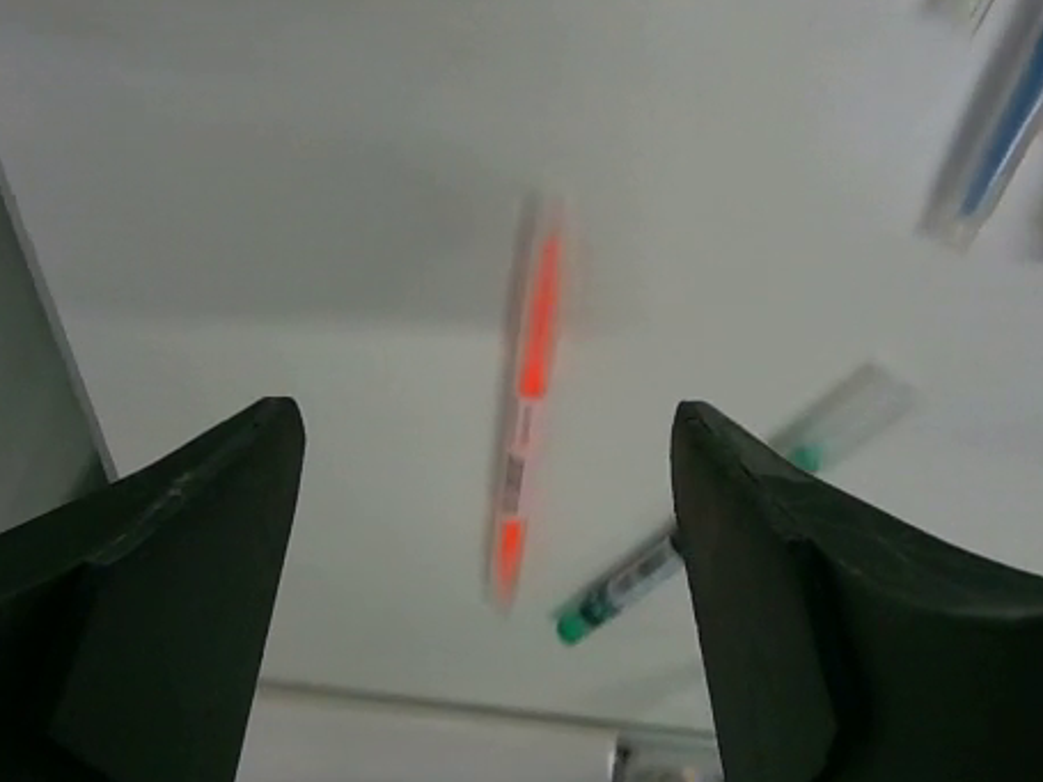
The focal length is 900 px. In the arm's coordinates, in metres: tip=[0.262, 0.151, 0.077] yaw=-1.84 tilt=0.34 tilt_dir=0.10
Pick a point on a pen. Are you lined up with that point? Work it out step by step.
Pen: pixel (544, 271)
Spot straight below the gripper: (532, 217)
Error right in the picture ≈ 0.003 m
Error up in the picture ≈ -0.016 m
Picture right, in the arm's axes = (cos(yaw), sin(yaw)) = (cos(-1.84), sin(-1.84)) = (-0.266, -0.964)
Picture up, in the arm's axes = (-sin(yaw), cos(yaw)) = (0.964, -0.266)
Move = error right × picture right + error up × picture up = 0.003 × (-0.266, -0.964) + (-0.016) × (0.964, -0.266) = (-0.016, 0.001) m
New position = tip + move = (0.262, 0.151) + (-0.016, 0.001) = (0.246, 0.152) m
Length of the move = √((-0.016)² + 0.001²) = 0.016 m
Lined up (within 0.02 m)? 0.016 < 0.02, so yes
